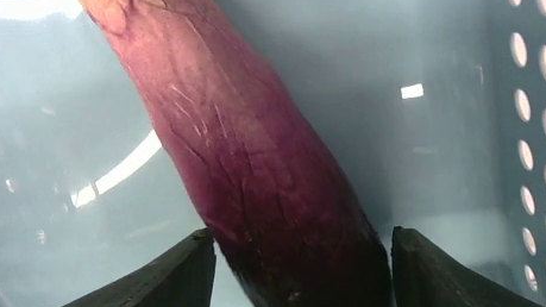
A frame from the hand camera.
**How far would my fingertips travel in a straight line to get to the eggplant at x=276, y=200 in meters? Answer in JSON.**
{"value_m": 0.041}

